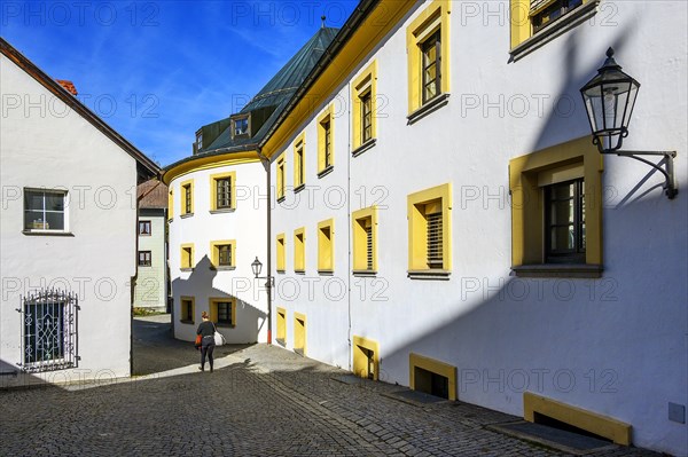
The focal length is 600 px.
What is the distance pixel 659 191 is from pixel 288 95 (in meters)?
23.8

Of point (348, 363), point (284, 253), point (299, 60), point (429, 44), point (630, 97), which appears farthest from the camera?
point (299, 60)

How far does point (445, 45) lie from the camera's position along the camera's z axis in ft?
30.3

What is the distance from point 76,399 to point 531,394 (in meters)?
9.35

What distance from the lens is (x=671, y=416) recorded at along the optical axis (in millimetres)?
5188

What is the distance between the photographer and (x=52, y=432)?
28.3ft

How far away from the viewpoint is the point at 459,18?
8.85 m

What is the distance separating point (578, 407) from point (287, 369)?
10596 mm

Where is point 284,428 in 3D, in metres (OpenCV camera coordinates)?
(-0.82, 2.78, 8.25)

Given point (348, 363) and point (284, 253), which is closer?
point (348, 363)

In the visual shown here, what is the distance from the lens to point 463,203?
8.69 m

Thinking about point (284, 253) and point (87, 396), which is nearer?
point (87, 396)

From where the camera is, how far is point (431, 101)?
9.60 metres

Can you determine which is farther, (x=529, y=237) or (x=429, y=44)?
(x=429, y=44)

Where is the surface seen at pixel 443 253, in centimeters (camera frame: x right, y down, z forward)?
(156, 40, 936)

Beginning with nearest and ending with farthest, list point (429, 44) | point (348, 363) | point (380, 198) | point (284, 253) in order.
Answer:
point (429, 44), point (380, 198), point (348, 363), point (284, 253)

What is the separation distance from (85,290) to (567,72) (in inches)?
487

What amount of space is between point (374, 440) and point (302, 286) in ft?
39.6

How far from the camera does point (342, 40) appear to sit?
1328cm

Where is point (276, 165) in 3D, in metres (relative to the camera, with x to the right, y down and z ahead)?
(-2.64, -2.49, 23.45)

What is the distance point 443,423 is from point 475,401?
1028 millimetres

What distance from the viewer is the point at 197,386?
1378 cm

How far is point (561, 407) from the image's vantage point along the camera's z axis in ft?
21.7
